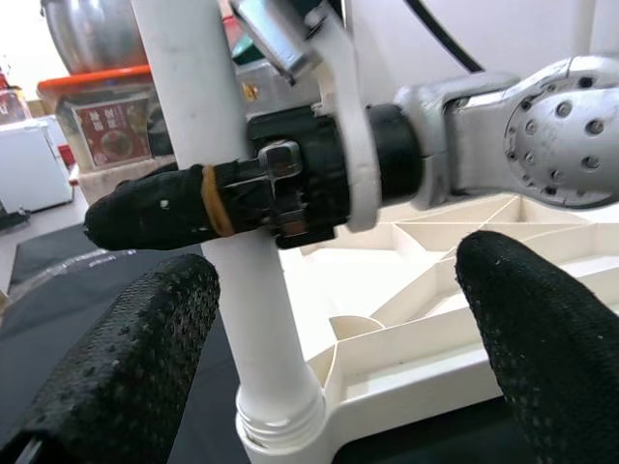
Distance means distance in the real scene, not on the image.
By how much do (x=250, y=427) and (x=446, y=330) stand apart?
0.467ft

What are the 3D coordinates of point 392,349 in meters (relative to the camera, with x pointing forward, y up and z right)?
(0.265, -0.082, 0.052)

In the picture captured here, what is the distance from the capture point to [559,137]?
0.458 ft

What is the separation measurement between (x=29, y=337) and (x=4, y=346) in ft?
0.07

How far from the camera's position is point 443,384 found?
24.8 cm

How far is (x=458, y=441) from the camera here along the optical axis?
236 millimetres

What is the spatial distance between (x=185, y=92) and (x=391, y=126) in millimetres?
84

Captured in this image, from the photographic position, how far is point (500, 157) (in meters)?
0.16

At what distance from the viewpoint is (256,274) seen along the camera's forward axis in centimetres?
18.5

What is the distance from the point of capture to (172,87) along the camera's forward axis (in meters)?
0.16

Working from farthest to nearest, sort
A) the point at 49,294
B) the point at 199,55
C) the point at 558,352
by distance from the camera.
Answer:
the point at 49,294 → the point at 199,55 → the point at 558,352

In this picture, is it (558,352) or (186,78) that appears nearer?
(558,352)

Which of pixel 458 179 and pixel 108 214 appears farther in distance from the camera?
pixel 458 179

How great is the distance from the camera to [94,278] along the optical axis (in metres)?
0.50

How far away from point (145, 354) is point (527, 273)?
7.1 centimetres

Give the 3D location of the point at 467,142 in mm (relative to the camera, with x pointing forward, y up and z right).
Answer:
(162, 35, 63)

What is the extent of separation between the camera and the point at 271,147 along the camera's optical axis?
0.15 m

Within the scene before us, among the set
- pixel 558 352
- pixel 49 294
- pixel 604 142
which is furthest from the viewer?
pixel 49 294

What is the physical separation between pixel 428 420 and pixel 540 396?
0.686ft

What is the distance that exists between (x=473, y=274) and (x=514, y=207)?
1.393ft

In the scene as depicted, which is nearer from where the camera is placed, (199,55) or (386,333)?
(199,55)

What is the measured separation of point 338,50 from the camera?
0.15 meters

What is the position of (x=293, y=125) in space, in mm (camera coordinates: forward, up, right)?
(158, 41, -8)
